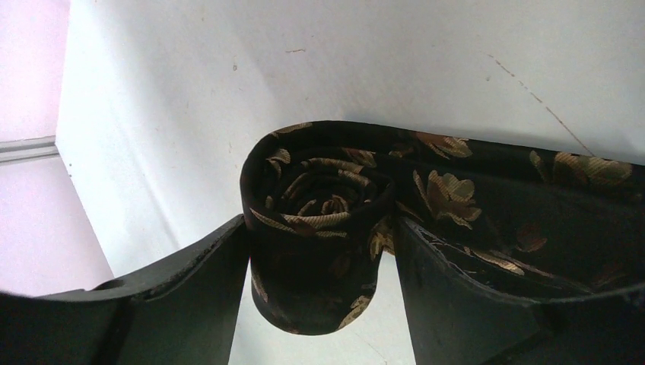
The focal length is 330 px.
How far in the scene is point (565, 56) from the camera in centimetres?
11.0

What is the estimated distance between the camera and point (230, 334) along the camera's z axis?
12.0 cm

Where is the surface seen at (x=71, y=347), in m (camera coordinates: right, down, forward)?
(-0.039, 0.025, 0.049)

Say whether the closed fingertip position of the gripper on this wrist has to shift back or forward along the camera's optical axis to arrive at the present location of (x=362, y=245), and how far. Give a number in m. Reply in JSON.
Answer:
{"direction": "back", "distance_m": 0.018}

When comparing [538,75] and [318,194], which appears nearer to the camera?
[538,75]

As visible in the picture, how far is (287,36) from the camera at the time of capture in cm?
18.6

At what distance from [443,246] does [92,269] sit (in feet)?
2.236

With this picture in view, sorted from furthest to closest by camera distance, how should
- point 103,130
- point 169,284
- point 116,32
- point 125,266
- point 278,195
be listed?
point 125,266 → point 103,130 → point 116,32 → point 278,195 → point 169,284

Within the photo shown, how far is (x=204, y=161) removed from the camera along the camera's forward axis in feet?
0.910

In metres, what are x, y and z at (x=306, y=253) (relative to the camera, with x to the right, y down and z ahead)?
(-0.007, 0.026, 0.123)

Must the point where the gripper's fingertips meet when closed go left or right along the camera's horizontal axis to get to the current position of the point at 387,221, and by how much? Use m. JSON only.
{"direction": "right", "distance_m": 0.030}

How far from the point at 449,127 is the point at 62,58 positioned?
1.769ft

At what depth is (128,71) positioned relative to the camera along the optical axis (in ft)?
1.073

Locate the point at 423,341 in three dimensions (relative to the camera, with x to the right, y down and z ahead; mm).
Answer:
(32, 52, 106)

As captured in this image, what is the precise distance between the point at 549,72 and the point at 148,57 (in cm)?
30.9

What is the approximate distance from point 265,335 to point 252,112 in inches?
7.61

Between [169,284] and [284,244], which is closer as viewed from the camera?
[169,284]

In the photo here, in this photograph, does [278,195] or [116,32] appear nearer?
[278,195]

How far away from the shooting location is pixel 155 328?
2.63 inches

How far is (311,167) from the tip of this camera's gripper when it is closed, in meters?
0.030

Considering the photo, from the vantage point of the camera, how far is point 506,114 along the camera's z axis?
0.413 feet

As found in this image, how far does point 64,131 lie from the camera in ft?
1.755

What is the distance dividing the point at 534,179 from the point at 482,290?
73 millimetres

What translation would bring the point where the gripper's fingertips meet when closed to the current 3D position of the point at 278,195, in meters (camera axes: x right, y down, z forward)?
(-0.019, -0.012, 0.002)

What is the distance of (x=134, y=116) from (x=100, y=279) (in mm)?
403

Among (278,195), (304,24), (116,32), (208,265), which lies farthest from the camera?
(116,32)

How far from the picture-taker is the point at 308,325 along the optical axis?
0.138 m
